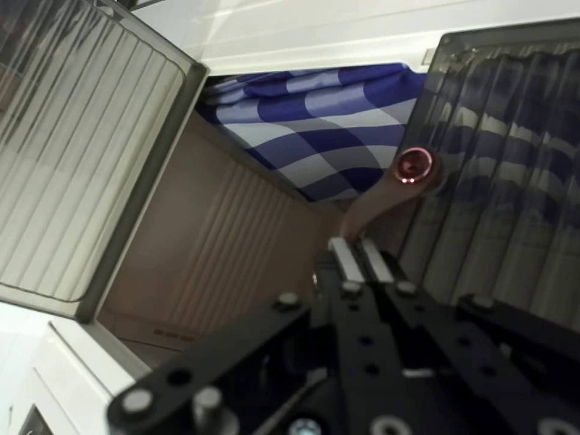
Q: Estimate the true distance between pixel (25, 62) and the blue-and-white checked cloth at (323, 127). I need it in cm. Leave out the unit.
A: 19.6
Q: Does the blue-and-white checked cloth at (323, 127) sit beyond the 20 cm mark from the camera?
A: yes
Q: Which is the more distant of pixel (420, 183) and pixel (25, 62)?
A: pixel (25, 62)
